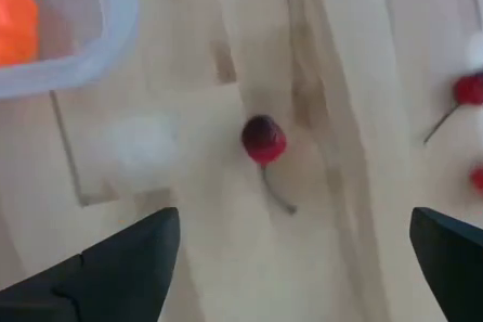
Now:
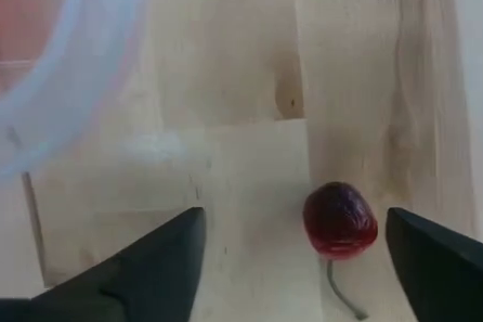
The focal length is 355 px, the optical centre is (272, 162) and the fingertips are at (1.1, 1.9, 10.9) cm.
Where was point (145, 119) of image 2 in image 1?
[135, 90]
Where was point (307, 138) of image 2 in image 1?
[239, 93]
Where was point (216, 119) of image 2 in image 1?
[179, 87]
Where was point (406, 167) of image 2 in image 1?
[307, 107]
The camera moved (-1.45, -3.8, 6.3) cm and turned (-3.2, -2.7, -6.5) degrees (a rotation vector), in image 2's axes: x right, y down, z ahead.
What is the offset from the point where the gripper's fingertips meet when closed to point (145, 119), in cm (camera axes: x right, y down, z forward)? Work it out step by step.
In image 1: (135, 90)
Lens distortion: small
Corrected for the turn = (135, 90) rotated by (3.2, 2.7, 6.5) degrees = (162, 56)
Shift in y = 56 - 119 = -63 px
Pixels from centre = 56 - 162 = -106 px
Depth = (focal length * move down - pixels from centre * move ahead) / shift = (355 * (-3.8) - (-106) * 6.3) / (-63) = (-1349 - (-667.8)) / (-63) = -681.2 / (-63) = 10.8 cm
Right of the camera = (x - centre x) * depth / focal length = (145 - 272) * 10.8 / 355 = -3.9 cm
Down from the camera = (y - centre y) * depth / focal length = (119 - 162) * 10.8 / 355 = -1.3 cm
Offset = (right, down, depth) - fingertips = (-3.9, -1.3, 10.8) - (1.1, 1.9, 10.9) = (-5.0, -3.2, -0.1) cm
Would closing now pinch that exact spot? no
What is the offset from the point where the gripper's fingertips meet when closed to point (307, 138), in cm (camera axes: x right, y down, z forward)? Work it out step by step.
In image 1: (239, 93)
Lens distortion: small
Corrected for the turn = (239, 93) rotated by (3.2, 2.7, 6.5) degrees = (265, 70)
Shift in y = 70 - 138 = -68 px
Pixels from centre = 70 - 162 = -92 px
Depth = (focal length * move down - pixels from centre * move ahead) / shift = (355 * (-3.8) - (-92) * 6.3) / (-68) = (-1349 - (-579.6)) / (-68) = -769.4 / (-68) = 11.3 cm
Right of the camera = (x - centre x) * depth / focal length = (307 - 272) * 11.3 / 355 = 1.1 cm
Down from the camera = (y - centre y) * depth / focal length = (138 - 162) * 11.3 / 355 = -0.8 cm
Offset = (right, down, depth) - fingertips = (1.1, -0.8, 11.3) - (1.1, 1.9, 10.9) = (0.0, -2.7, 0.4) cm
Would closing now pinch that exact spot? no
